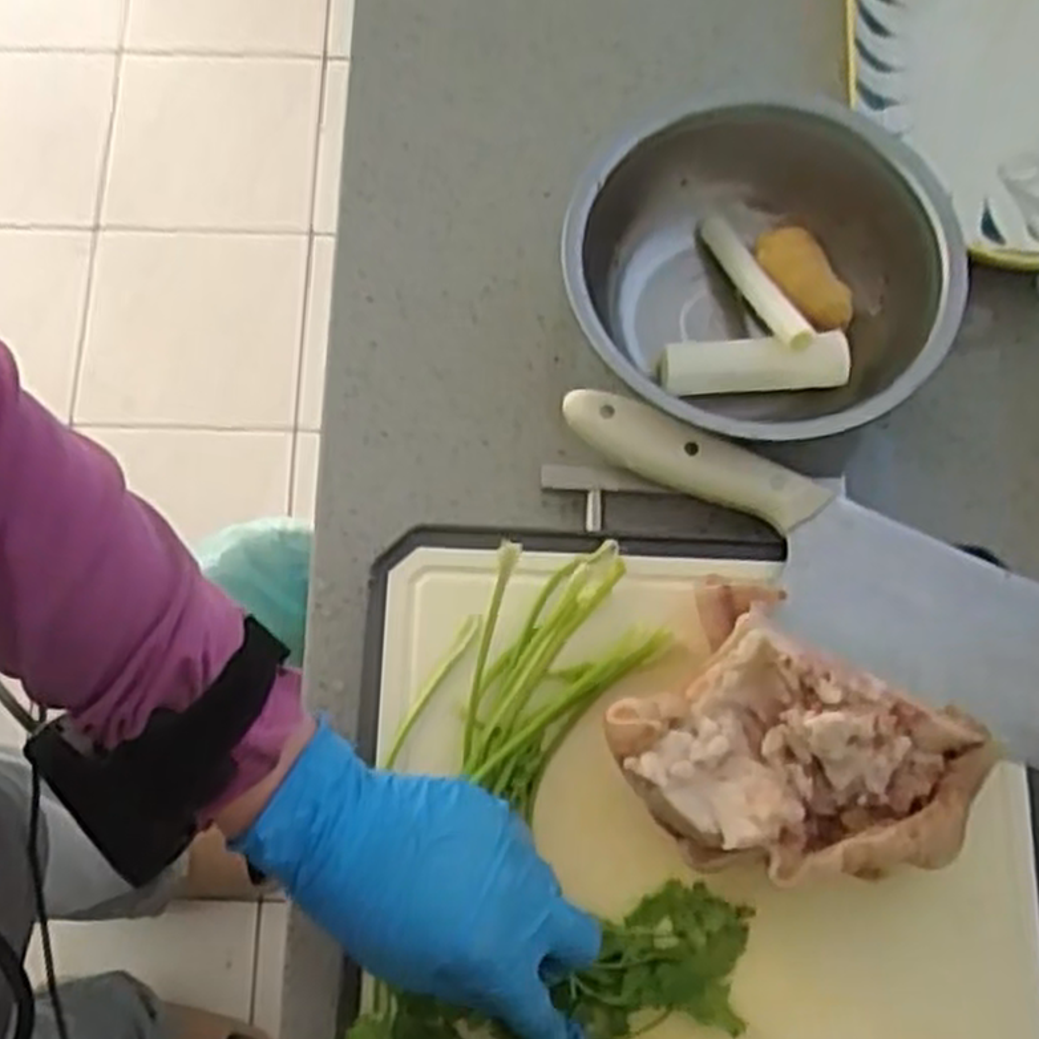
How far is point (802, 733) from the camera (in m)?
0.397
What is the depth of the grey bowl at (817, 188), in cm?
51.1
